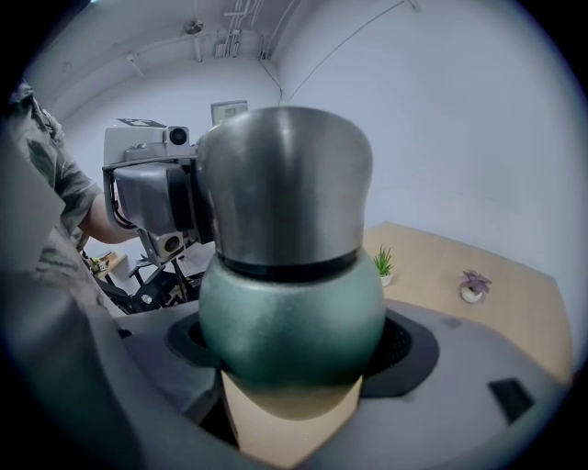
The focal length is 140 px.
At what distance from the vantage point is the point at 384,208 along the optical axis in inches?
33.98

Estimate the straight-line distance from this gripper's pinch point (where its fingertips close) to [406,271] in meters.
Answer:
0.50

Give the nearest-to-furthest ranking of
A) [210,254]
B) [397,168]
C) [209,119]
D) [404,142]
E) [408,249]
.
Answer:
1. [408,249]
2. [404,142]
3. [397,168]
4. [209,119]
5. [210,254]

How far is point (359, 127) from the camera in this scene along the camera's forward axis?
797 millimetres

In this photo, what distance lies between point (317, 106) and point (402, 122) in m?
0.88

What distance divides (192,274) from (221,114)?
2.35 meters

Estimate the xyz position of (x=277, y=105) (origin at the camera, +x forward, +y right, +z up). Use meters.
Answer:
(1.530, -0.253, 1.763)

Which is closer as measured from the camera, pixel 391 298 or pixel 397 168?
pixel 391 298

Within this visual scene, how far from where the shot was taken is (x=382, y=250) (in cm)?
54.9

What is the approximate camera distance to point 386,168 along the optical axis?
2.487ft

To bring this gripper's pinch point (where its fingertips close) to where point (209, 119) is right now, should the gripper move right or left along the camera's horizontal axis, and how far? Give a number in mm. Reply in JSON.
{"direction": "left", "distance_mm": 1057}

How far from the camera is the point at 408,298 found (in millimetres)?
304

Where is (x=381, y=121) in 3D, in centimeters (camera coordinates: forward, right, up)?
(65.0, 54.4, 69.1)

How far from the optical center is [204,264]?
187.8 centimetres

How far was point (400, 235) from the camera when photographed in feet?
2.06

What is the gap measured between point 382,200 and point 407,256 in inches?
20.63

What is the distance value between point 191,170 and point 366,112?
3.683 feet

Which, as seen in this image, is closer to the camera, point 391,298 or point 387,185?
point 391,298

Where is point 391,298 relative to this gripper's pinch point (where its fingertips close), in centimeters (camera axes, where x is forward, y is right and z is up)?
(21.7, 28.1, -13.9)

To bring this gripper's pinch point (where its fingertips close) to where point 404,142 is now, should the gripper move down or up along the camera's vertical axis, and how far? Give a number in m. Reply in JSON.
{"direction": "up", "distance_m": 0.560}

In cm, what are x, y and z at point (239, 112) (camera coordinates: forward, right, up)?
(140.9, -72.9, 155.5)

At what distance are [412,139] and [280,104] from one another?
6.044 ft

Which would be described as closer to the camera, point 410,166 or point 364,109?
point 410,166

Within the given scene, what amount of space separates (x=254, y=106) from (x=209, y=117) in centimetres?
60.6

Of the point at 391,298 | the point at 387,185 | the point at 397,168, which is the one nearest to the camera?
the point at 391,298

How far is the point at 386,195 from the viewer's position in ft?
2.69

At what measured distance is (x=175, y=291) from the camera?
1.53 metres
